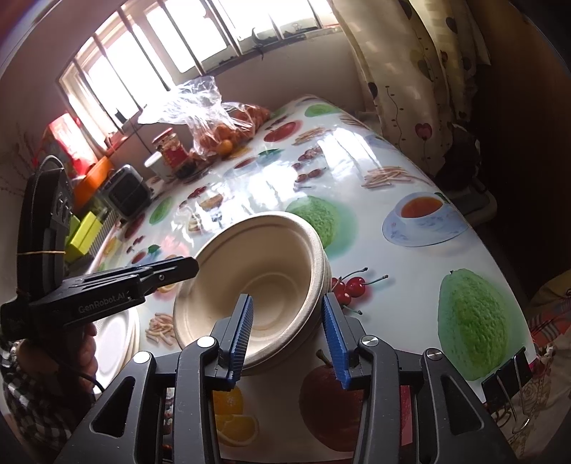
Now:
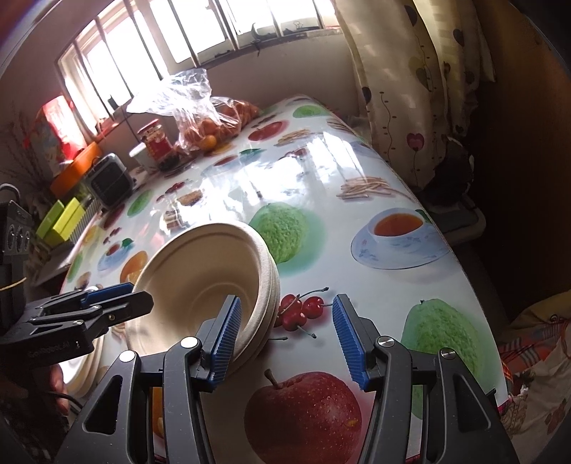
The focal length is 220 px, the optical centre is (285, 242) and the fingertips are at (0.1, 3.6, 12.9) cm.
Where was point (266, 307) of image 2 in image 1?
[321, 287]
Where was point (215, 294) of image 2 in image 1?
[259, 284]
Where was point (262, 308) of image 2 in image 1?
[317, 288]
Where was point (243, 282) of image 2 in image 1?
[290, 270]
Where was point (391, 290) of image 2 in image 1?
[423, 264]
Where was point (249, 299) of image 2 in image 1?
[296, 285]
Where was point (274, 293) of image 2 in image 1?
[327, 273]
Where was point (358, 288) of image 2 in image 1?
[395, 266]
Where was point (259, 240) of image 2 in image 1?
[306, 225]
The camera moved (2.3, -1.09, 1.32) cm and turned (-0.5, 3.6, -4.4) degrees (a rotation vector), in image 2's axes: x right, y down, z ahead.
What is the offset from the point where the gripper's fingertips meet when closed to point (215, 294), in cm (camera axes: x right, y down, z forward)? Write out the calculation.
Match in image 1: (259, 284)
Lens distortion: too large to triangulate
Estimated depth ≈ 18.7 cm
Right of the camera ≈ -6.2 cm
Down from the camera ≈ 4.6 cm
From the fingertips = (right, down, depth) - fingertips = (-6.2, 4.6, 18.7) - (0.1, 3.6, 12.9) = (-6.3, 1.0, 5.8) cm
Between the fingers? no
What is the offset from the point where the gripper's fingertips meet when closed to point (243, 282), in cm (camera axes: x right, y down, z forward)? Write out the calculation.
Match in image 1: (290, 270)
Lens distortion: small
With the camera's turn undone = (290, 270) rotated by (0.5, -3.6, 4.4) degrees = (274, 268)
Shift in x = 274 - 243 = 31 px
Pixels from centre = 274 - 285 = -11 px
Depth = (focal length · move right - pixels from centre · move ahead) / shift = (220 · 2.3 - (-11) · 1.32) / 31 = (506 - (-14.52)) / 31 = 520.52 / 31 = 16.8 cm
Right of the camera = (x - centre x) · depth / focal length = (243 - 285) · 16.8 / 220 = -3.2 cm
Down from the camera = (y - centre y) · depth / focal length = (282 - 242) · 16.8 / 220 = 3.1 cm
From the fingertips = (right, down, depth) - fingertips = (-3.2, 3.1, 16.8) - (0.1, 3.6, 12.9) = (-3.3, -0.5, 3.9) cm
Between the fingers? no
